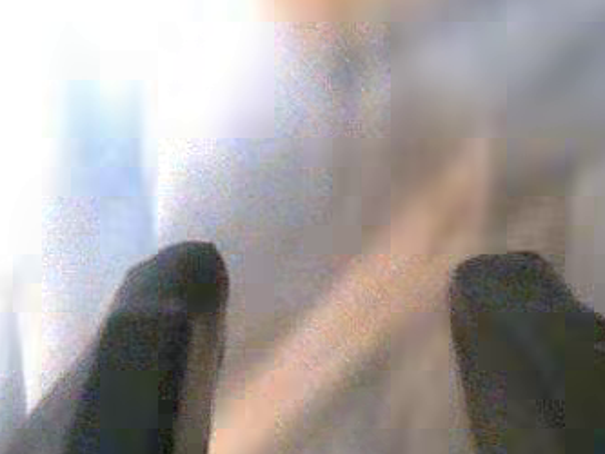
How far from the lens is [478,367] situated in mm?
89

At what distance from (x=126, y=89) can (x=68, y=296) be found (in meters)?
0.046

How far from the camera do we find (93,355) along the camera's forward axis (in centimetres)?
7.0

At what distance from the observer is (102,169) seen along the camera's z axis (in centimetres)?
14.4

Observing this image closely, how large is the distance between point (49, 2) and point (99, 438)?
96 mm

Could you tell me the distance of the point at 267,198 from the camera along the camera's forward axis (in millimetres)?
167

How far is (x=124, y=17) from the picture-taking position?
134mm

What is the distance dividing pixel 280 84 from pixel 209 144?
19 mm

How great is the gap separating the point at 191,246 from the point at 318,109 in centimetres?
6.7

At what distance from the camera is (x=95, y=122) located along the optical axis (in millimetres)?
140

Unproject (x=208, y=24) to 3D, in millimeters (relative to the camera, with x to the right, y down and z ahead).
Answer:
(-18, -38, 138)

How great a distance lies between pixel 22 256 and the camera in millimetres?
145

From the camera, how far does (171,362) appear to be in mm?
69

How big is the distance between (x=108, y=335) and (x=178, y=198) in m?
0.084

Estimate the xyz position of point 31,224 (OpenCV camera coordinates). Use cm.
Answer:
(-5.3, -0.1, 14.3)

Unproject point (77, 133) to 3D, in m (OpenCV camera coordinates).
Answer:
(-0.043, -0.018, 0.139)

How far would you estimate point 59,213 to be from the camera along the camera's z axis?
14.4 centimetres

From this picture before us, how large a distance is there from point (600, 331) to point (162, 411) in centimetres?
4.5
